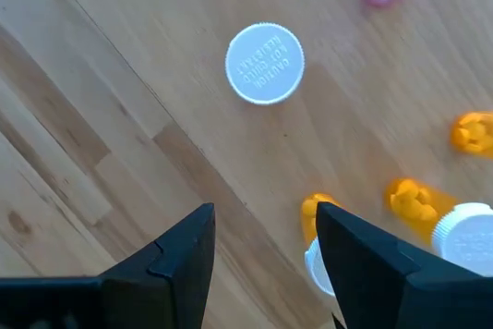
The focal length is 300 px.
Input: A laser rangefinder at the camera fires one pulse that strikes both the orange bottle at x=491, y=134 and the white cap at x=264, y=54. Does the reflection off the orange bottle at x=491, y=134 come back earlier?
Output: No
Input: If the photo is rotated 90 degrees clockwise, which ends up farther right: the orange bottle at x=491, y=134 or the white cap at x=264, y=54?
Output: The white cap
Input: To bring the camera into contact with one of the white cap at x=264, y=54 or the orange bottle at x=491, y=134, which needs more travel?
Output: The orange bottle
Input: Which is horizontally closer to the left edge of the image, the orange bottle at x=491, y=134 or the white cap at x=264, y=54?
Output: The white cap
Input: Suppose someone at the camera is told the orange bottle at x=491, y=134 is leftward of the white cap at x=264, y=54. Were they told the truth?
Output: No
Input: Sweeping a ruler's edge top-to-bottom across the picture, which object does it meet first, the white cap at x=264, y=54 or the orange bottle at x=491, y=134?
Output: The white cap
